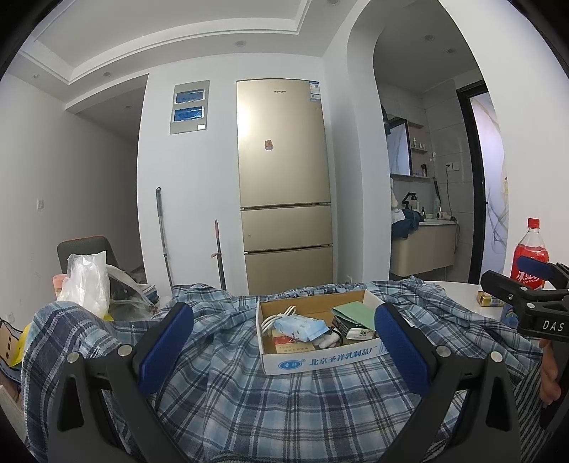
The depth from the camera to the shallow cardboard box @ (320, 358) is 0.26 meters.
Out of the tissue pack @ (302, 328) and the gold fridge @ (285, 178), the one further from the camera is the gold fridge.
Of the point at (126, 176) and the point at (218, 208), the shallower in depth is the point at (218, 208).
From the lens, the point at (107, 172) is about 2.35 meters away.
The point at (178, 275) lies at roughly 1.67 meters from the camera.
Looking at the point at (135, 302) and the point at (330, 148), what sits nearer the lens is the point at (135, 302).
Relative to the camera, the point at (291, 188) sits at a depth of 1.21 meters.
